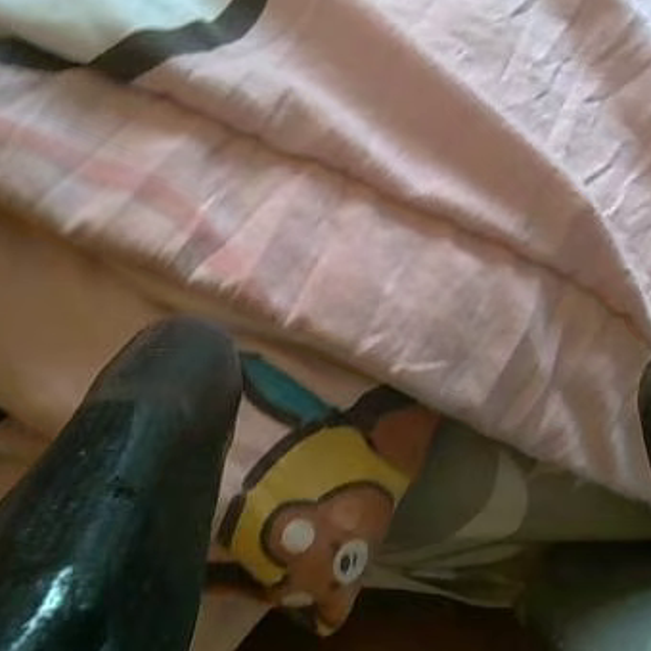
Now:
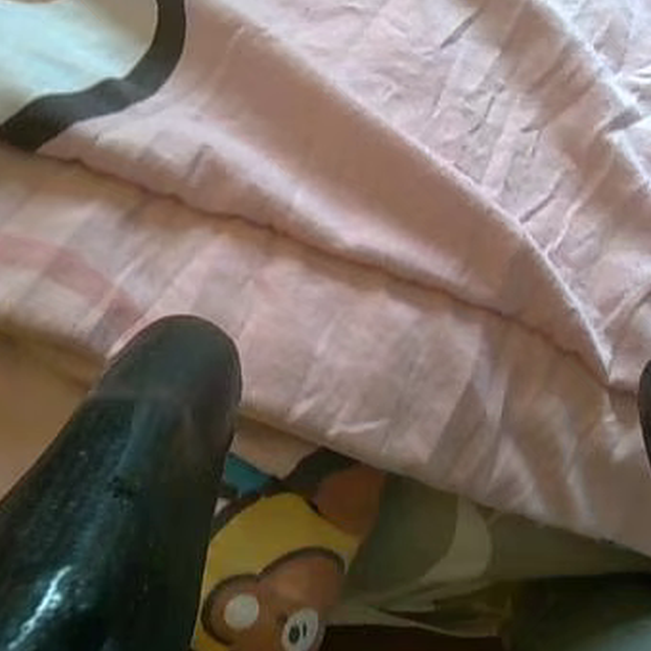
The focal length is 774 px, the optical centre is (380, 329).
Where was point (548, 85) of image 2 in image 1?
[612, 58]
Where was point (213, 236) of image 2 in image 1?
[292, 176]
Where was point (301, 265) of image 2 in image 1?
[373, 209]
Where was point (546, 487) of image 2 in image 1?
[590, 442]
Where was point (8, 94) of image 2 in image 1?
[110, 26]
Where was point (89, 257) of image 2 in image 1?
[176, 185]
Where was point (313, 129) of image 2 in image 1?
[389, 81]
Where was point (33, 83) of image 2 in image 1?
[133, 17]
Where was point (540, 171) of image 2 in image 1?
[601, 140]
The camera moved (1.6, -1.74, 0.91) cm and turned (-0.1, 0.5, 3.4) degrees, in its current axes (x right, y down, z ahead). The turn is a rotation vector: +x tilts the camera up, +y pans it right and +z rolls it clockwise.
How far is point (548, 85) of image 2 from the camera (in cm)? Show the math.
Match in image 1: (612, 58)
Lens distortion: small
With the camera's turn undone = (612, 58) rotated by (0.1, -0.5, -3.4) degrees = (588, 44)
Parallax in y = 44 - 85 = -41 px
Pixels from centre = 44 - 329 = -285 px
Depth = (focal length * move down - pixels from centre * move ahead) / parallax = (774 * (-1.74) - (-285) * 0.91) / (-41) = (-1346.76 - (-259.35)) / (-41) = -1087.41 / (-41) = 26.5 cm
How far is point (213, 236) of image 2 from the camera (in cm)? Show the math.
Match in image 1: (292, 176)
Lens distortion: small
With the camera's turn undone = (292, 176) rotated by (0.1, -0.5, -3.4) degrees = (276, 180)
Parallax in x = 276 - 213 = 63 px
Pixels from centre = 276 - 380 = -104 px
Depth = (focal length * move right - pixels from centre * move ahead) / parallax = (774 * 1.6 - (-104) * 0.91) / 63 = (1238.4 - (-94.64)) / 63 = 1333.04 / 63 = 21.2 cm
